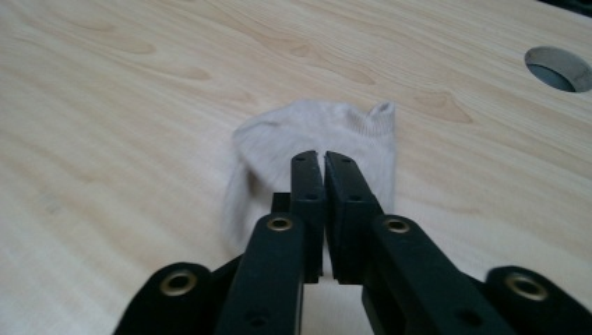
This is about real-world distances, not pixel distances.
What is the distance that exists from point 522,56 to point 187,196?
25.9 centimetres

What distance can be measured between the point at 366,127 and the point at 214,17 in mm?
153

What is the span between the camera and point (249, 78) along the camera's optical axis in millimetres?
203

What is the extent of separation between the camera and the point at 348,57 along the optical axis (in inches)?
8.55

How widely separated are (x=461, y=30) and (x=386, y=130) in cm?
13.4

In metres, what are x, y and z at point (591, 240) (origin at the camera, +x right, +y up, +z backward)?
(0.152, -0.037, -0.155)

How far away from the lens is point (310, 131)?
16.4cm

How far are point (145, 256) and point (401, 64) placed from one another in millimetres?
201

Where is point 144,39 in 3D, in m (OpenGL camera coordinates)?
(-0.109, 0.093, -0.218)

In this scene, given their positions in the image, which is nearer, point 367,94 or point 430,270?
point 430,270

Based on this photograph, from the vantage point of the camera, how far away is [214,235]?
0.147 meters

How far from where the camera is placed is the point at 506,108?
0.200 meters

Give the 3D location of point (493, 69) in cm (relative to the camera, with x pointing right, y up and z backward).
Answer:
(14.5, 7.2, -21.9)

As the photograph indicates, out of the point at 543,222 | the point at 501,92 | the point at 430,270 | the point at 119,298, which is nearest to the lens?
the point at 430,270

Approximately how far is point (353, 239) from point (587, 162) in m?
0.192

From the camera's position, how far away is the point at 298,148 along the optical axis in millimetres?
154

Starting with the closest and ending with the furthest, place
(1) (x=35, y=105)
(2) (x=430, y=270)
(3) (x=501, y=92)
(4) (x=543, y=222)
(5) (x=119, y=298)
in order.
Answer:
(2) (x=430, y=270) < (5) (x=119, y=298) < (4) (x=543, y=222) < (1) (x=35, y=105) < (3) (x=501, y=92)

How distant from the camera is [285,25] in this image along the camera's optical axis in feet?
0.764

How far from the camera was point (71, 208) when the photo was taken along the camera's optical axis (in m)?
0.152

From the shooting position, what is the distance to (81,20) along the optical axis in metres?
0.227

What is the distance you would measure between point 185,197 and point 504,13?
0.294 m

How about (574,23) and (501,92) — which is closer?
(501,92)
